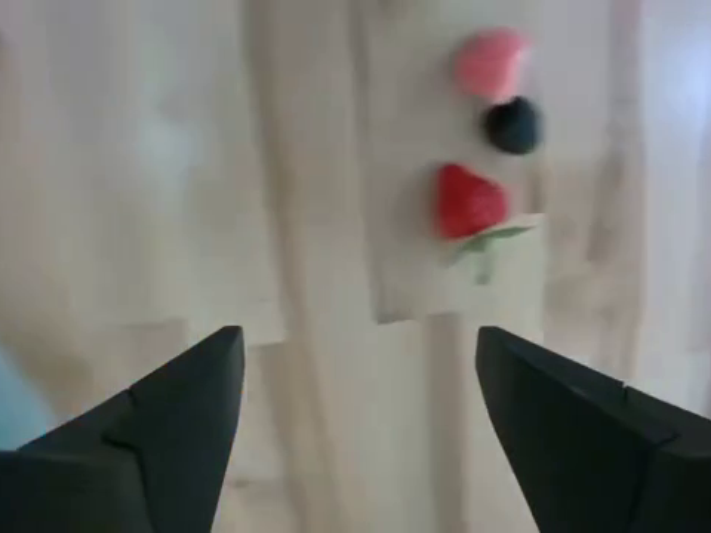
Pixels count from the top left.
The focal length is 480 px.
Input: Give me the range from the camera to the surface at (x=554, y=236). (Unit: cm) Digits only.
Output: 26.6
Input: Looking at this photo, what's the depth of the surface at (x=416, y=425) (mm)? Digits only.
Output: 283
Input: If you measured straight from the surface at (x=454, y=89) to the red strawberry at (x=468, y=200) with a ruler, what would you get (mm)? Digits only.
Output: 54
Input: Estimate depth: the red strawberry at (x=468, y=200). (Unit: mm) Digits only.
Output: 219
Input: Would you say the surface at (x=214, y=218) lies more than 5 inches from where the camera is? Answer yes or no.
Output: Yes
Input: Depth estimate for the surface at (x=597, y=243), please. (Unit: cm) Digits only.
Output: 27.3
